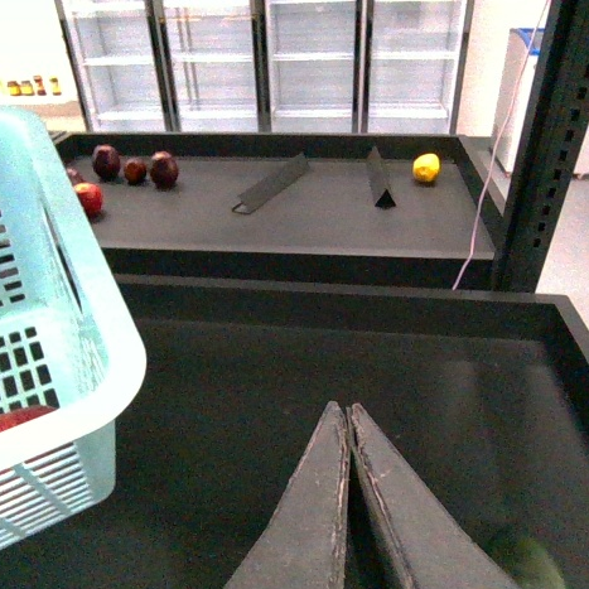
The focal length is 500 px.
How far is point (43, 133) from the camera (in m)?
0.366
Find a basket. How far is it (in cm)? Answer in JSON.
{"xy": [90, 317], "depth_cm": 25.4}
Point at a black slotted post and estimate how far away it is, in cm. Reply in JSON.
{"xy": [555, 140], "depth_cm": 61.3}
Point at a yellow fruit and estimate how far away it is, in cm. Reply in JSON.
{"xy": [425, 168], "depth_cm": 125.0}
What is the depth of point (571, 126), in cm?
60.3
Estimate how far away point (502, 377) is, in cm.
69.4
